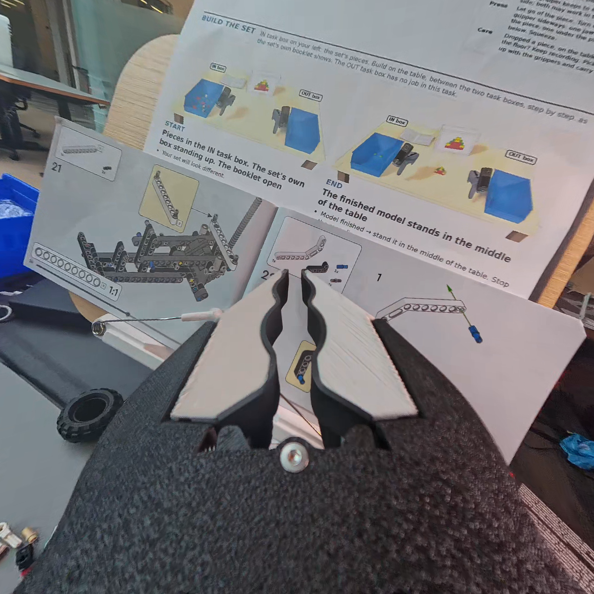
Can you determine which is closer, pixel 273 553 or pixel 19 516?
pixel 273 553

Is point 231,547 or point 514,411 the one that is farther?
point 514,411

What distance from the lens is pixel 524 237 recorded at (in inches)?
5.63

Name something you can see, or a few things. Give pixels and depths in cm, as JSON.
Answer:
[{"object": "open booklet", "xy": [144, 231], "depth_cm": 19.1}, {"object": "blue bin", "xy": [14, 225], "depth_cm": 38.7}]

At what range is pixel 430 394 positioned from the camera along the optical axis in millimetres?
69

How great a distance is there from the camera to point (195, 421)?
63mm

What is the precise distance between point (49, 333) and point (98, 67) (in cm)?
615.5

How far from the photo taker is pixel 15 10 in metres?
3.868

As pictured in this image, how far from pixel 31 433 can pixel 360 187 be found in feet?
1.284

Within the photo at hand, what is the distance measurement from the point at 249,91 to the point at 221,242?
0.107 m

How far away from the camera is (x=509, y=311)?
144 mm

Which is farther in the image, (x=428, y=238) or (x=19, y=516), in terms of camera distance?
(x=19, y=516)

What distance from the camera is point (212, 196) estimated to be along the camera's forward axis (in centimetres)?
17.7

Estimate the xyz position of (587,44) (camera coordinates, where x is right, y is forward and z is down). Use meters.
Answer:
(0.164, 0.141, -0.143)

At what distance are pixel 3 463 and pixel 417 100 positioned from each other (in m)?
0.453

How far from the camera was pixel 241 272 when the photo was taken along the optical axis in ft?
0.577

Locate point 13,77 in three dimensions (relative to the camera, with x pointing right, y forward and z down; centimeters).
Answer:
(-222.4, 195.2, -171.7)

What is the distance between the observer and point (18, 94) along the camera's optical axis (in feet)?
7.459
